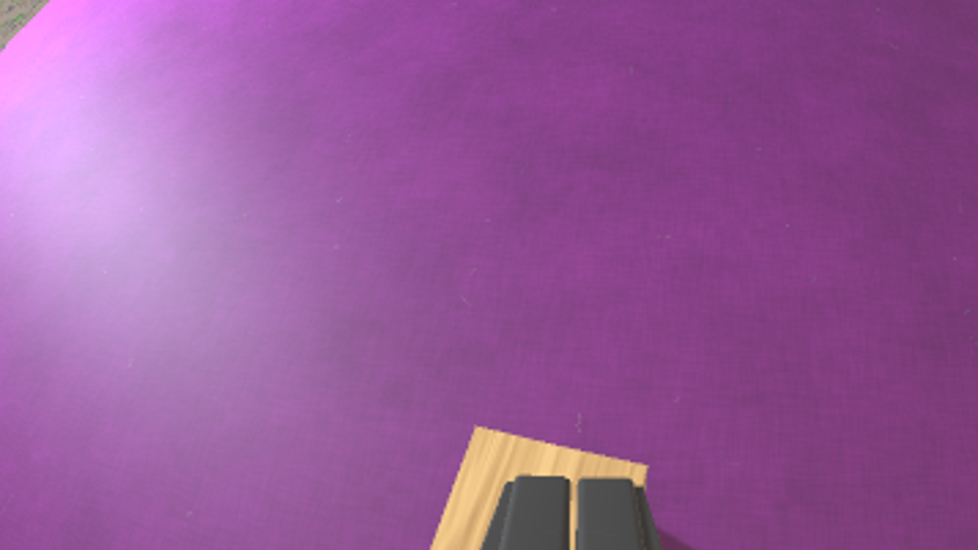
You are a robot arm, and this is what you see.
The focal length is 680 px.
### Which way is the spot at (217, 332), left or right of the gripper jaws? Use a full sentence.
Aligning the TCP with the spot at (217, 332) requires a shift to the left.

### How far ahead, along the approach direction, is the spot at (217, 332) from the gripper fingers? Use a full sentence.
Along where the gripper points, the separation between its tips and the spot at (217, 332) is 172 mm.

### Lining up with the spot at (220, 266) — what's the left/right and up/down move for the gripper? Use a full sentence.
The lateral and vertical move bringing the gripper in line with the spot at (220, 266) is 175 mm left and 15 mm up.

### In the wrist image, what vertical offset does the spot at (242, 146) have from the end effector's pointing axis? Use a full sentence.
In the gripper's frame, the spot at (242, 146) sits relative to its pointing line, up or down, at 77 mm up.

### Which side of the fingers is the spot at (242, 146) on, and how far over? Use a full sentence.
Measured sideways from the fingers, the position of the spot at (242, 146) is 194 mm left.

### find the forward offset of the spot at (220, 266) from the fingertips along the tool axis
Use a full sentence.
The forward distance from the fingertips along the approach axis to the spot at (220, 266) is 200 mm.

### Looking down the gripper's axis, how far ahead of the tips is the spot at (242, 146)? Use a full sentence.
The fingertips would draw level with the spot at (242, 146) after a forward move of 265 mm.

